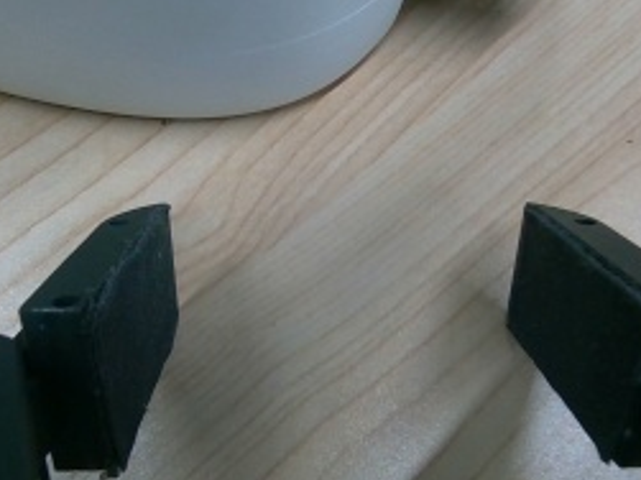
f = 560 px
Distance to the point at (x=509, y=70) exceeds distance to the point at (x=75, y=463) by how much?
7.0 cm behind.
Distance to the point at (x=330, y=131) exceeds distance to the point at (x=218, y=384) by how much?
2.8 cm behind.
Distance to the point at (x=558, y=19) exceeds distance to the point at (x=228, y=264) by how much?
3.6 cm behind.
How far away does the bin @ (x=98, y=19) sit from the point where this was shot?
It's 10.4 cm away.
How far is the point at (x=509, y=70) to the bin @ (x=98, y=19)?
Close to 9.4 cm.
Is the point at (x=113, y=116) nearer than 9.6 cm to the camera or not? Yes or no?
No
